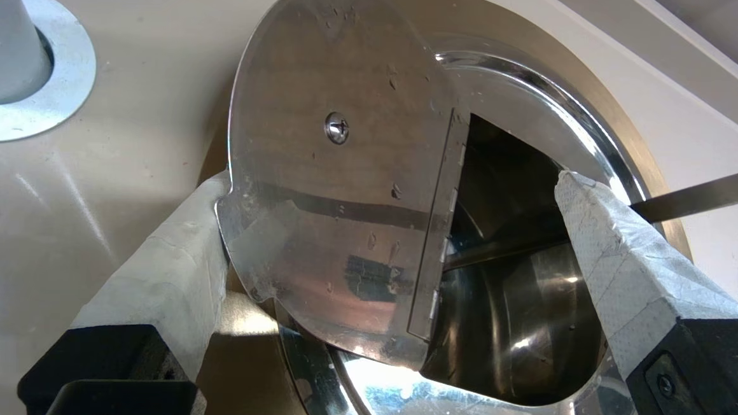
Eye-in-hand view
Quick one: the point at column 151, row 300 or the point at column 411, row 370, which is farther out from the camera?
The point at column 411, row 370 is farther.
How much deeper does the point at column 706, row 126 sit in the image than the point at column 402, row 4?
12.1 centimetres more distance.
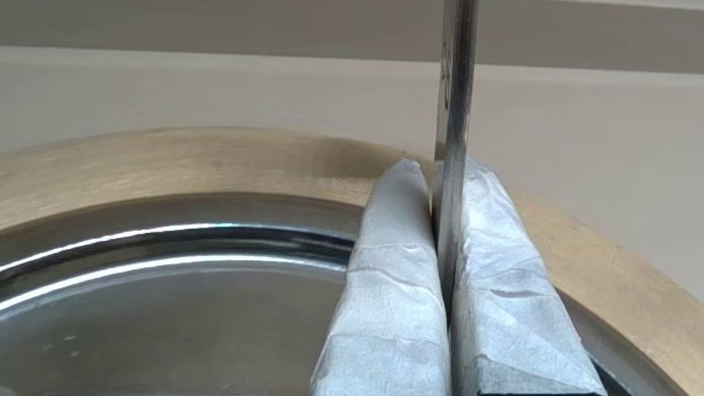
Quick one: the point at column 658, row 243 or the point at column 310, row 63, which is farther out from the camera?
The point at column 310, row 63 is farther.
